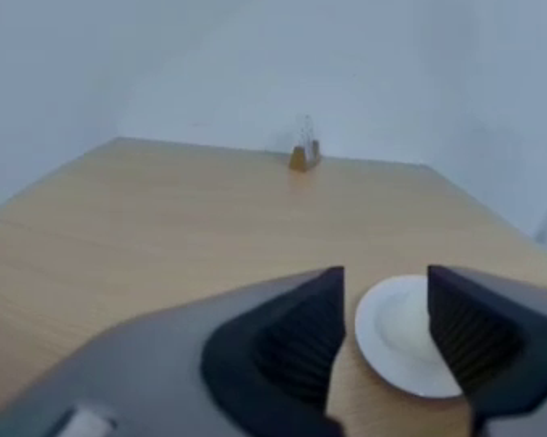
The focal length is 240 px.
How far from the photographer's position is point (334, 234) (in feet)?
1.230

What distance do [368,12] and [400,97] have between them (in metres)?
0.262

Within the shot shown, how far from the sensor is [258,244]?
358 millimetres

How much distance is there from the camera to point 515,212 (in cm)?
76.8

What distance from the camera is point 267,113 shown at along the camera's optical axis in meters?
0.623

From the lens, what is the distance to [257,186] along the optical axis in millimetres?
502

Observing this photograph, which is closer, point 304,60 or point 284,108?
point 304,60

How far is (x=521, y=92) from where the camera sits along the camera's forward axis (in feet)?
1.596

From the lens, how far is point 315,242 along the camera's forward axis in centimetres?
36.1

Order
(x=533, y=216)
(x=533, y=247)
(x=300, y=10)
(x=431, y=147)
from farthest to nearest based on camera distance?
(x=533, y=216) > (x=431, y=147) > (x=300, y=10) > (x=533, y=247)

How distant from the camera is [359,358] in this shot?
0.217 meters

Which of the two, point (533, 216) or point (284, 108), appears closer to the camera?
point (284, 108)

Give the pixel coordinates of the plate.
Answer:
(404, 334)

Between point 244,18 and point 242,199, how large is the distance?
1.458 feet

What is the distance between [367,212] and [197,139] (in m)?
0.495

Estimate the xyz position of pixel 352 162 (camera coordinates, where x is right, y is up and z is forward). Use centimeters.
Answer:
(21.6, 15.6, 65.3)

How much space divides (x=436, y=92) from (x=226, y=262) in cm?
70.3

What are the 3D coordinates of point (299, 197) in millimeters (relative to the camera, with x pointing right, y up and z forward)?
(47, 39, 472)
